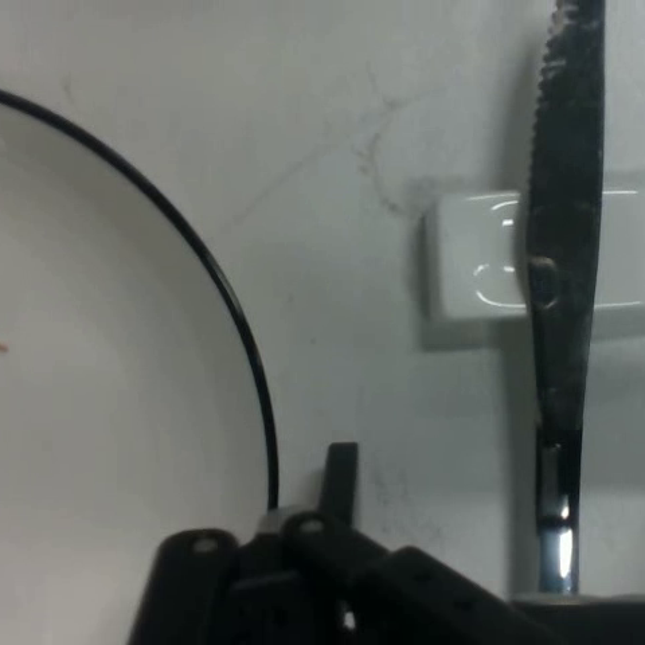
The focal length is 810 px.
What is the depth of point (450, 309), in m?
0.189
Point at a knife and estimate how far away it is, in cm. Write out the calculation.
Pixel: (565, 308)
Edges: (526, 293), (595, 298)
Size in the image = √((595 − 526)² + (298 − 293)²) = 69 px
True size ≈ 1.6 cm
Distance = focal length × true size / size in the image = 810 × 1.6 / 69 = 18.8 cm
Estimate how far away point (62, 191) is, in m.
0.195
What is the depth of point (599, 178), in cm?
18.6
